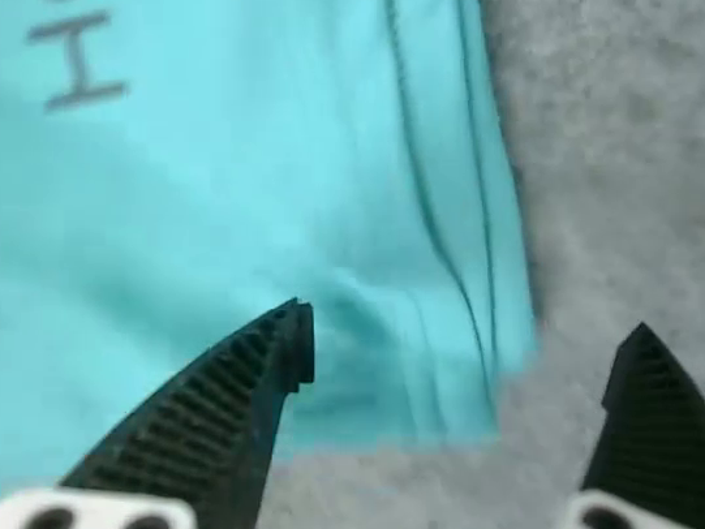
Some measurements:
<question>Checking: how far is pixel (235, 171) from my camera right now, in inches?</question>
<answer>5.9 inches.</answer>
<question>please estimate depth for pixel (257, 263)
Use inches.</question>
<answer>6.2 inches.</answer>
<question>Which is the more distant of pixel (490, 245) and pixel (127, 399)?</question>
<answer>Pixel (127, 399).</answer>
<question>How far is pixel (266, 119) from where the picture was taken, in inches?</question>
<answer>5.6 inches.</answer>
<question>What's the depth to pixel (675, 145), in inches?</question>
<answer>5.3 inches.</answer>
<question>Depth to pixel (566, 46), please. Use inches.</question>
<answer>5.0 inches.</answer>
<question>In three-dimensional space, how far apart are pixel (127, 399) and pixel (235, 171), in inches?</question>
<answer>3.0 inches.</answer>
